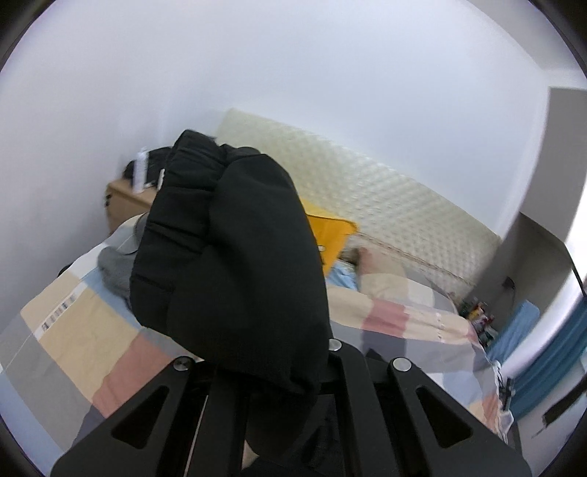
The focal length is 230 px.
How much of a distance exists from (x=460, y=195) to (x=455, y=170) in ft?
0.47

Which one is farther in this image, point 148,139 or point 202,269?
point 148,139

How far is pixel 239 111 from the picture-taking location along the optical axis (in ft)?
3.03

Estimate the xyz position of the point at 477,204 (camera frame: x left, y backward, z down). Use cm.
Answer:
(-105.4, -94.0, -20.8)

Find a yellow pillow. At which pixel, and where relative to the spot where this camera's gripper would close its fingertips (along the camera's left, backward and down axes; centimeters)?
(330, 230), offset (-16.3, -79.5, -7.9)

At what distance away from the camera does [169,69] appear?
2.823 feet

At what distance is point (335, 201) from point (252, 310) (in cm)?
98.8

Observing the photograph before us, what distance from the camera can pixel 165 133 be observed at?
1100 millimetres

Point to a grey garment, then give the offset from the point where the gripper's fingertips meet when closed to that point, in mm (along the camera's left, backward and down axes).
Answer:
(113, 267), offset (452, -311, 31)

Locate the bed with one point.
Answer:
(73, 330)

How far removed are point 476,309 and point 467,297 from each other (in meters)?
0.12

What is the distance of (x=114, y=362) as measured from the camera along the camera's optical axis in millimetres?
319

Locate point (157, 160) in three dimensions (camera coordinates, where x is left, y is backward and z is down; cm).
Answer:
(73.5, -102.9, -44.7)

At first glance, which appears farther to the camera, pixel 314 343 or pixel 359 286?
pixel 359 286

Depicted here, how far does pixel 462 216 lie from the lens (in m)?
0.92

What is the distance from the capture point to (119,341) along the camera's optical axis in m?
0.37

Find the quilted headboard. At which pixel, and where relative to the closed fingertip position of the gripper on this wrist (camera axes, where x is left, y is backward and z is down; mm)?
[367, 198], offset (-350, -856, -234)

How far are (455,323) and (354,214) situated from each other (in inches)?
28.24

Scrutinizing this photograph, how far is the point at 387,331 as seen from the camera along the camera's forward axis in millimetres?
689

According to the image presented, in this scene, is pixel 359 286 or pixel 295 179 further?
pixel 295 179

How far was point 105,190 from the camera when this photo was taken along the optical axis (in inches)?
34.70
